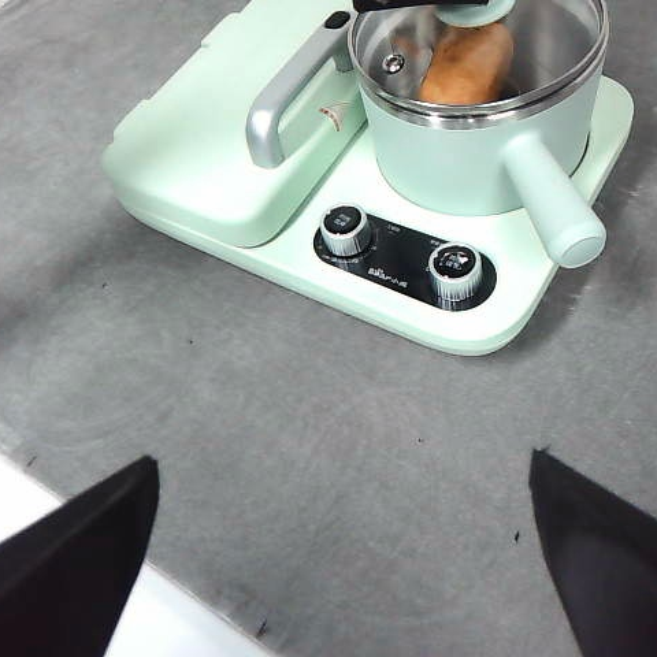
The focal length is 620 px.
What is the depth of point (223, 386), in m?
0.458
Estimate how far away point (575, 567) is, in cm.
10.2
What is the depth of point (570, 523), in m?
0.102
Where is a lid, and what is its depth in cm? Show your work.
Location: (559, 37)
Opposite edges: (352, 58), (602, 58)
Span in the image = 602 - 352 = 250 px
Physical span ≈ 14.8 cm
Distance from the camera = focal length × physical span / span in the image = 620 × 14.8 / 250 = 36.7 cm
